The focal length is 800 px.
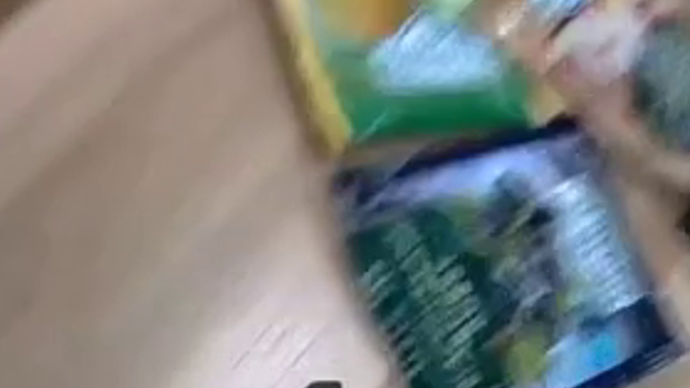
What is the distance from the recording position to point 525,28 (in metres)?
0.198

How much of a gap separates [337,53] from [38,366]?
0.085 m

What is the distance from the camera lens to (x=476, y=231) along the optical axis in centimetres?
17.0

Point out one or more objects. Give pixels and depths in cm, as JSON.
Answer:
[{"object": "navy sachet", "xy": [510, 287], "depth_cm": 16.7}]

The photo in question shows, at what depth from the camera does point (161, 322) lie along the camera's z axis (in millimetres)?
140

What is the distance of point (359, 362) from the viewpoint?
15.1 cm

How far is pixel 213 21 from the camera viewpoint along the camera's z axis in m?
0.169

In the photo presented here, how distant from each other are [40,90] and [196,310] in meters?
0.048

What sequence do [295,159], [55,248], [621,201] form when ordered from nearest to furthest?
[55,248] → [295,159] → [621,201]

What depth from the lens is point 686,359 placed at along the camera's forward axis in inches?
7.27

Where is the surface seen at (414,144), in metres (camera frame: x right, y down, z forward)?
(0.015, -0.010, 0.174)

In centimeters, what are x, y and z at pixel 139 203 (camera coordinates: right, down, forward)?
(-3.7, 0.2, 14.7)

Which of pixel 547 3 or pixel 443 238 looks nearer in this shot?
pixel 443 238

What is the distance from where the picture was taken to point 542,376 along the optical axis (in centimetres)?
16.2

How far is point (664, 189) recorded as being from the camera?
0.662 feet

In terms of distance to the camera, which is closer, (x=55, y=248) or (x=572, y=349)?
(x=55, y=248)

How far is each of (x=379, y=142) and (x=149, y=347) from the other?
6.4 centimetres
